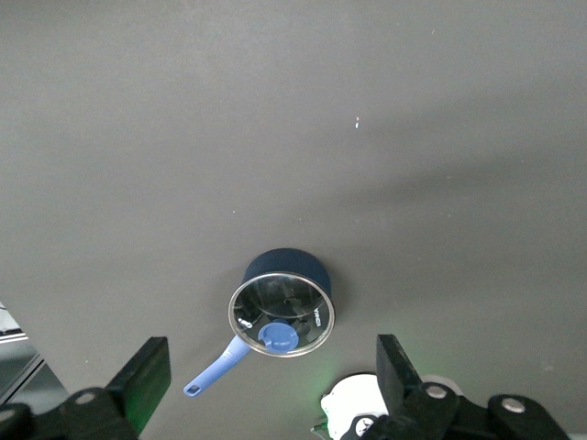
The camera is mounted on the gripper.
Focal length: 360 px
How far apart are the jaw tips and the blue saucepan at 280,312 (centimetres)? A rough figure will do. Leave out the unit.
43
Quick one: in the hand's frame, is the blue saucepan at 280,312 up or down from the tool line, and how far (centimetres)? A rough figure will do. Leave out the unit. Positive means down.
12
